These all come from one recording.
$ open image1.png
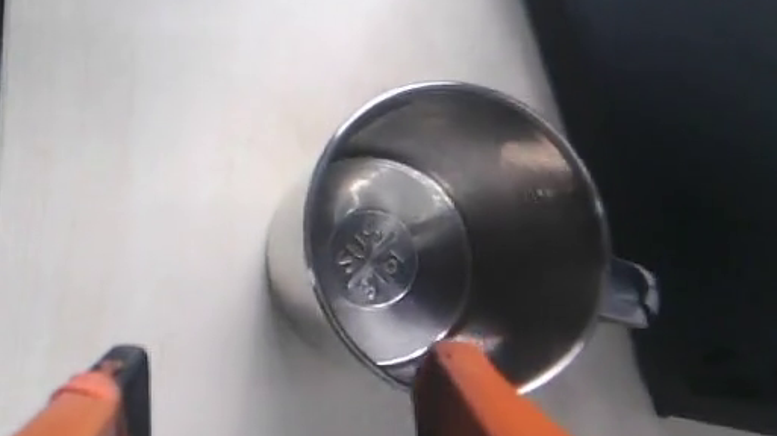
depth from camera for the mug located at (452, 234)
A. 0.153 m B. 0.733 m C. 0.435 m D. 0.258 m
D
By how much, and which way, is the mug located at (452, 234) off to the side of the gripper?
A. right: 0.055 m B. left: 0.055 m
A
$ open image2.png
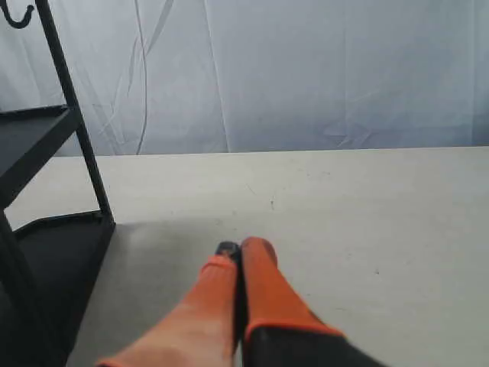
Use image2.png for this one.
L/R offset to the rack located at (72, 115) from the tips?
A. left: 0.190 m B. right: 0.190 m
A
